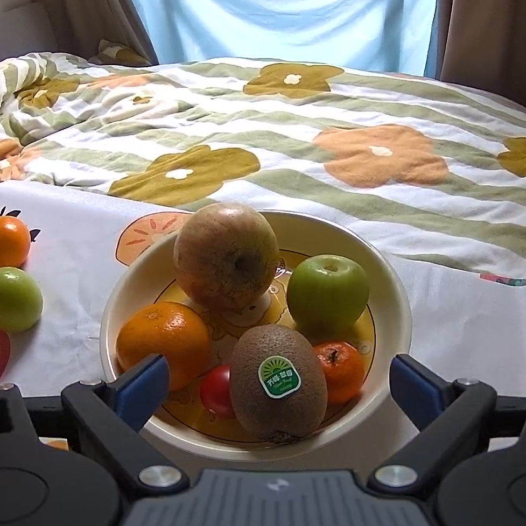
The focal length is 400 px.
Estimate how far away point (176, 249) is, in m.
0.260
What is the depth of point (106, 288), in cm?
31.9
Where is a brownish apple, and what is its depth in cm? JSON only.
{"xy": [225, 263], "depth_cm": 24.9}
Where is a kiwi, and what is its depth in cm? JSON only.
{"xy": [279, 389], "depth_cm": 18.5}
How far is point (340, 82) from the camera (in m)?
1.053
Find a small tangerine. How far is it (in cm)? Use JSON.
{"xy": [341, 370], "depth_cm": 21.6}
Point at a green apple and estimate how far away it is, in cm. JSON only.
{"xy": [328, 292], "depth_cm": 24.2}
